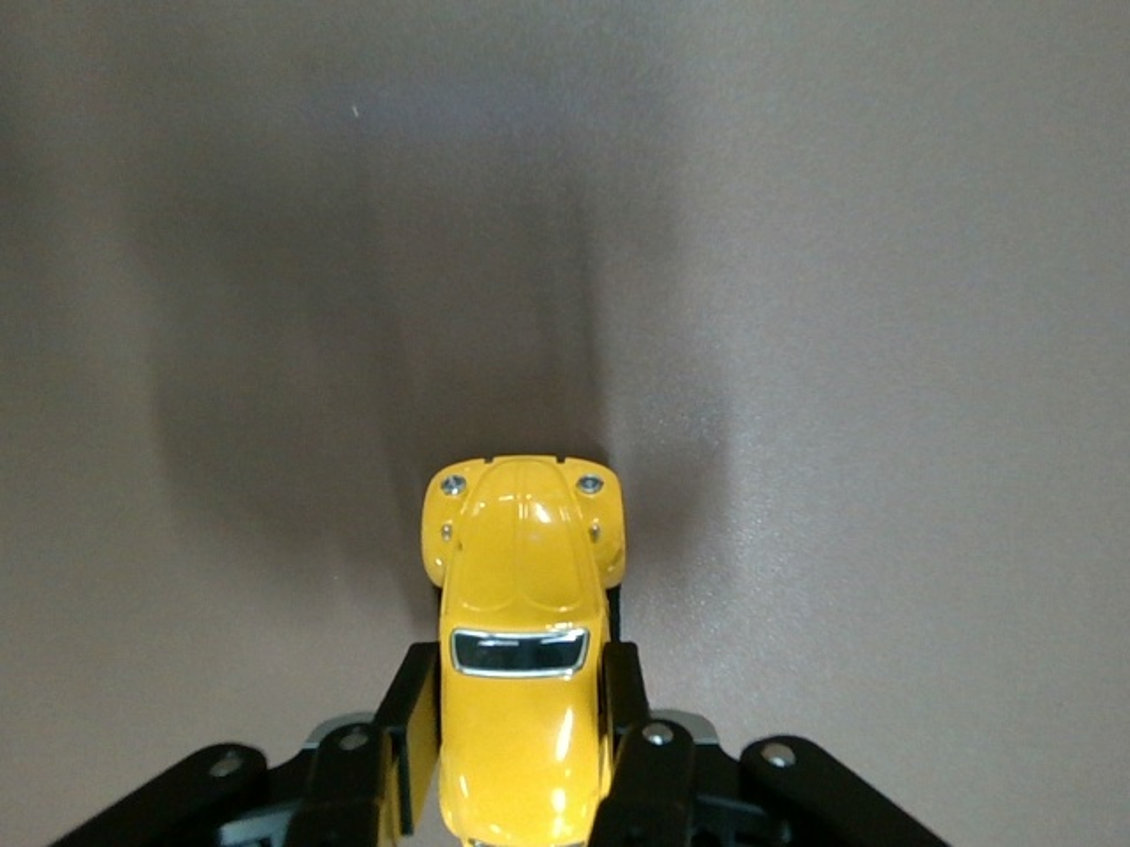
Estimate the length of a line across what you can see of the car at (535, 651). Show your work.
Physical size: about 3.3 cm
Edge pixels: (440, 651), (601, 651)
Size in pixels = 601 - 440 = 161 px
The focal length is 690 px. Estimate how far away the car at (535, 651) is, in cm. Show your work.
Distance = focal length * physical size / size in pixels = 690 * 3.3 / 161 = 14.1 cm
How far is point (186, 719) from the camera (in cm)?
18.3
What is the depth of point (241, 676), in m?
0.181
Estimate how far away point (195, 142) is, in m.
0.159
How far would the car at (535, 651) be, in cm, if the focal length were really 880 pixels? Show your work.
Distance = focal length * physical size / size in pixels = 880 * 3.3 / 161 = 18.0 cm
